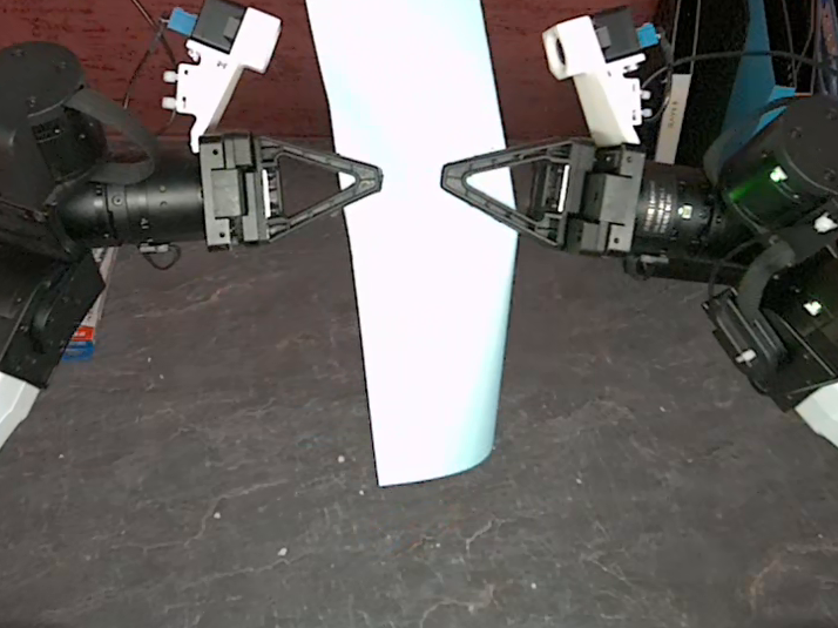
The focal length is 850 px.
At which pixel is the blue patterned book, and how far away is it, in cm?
(830, 49), 91.1 cm
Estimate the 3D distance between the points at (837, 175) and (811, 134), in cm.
2.5
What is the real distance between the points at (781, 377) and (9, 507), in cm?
76.2
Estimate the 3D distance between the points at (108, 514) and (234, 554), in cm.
14.0
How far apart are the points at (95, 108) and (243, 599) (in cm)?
59.5
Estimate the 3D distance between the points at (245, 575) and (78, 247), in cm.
52.0
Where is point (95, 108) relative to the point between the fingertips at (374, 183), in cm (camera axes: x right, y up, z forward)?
-14.1, 3.3, -9.2
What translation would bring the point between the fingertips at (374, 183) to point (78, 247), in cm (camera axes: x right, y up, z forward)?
-16.3, -3.7, -5.4
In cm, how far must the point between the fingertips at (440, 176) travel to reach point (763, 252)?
18.5
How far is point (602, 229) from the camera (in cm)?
46.9
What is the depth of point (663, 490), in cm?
91.1
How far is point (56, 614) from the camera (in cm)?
82.7
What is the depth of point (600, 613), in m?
0.831
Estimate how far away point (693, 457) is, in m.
0.935
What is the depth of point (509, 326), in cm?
52.7
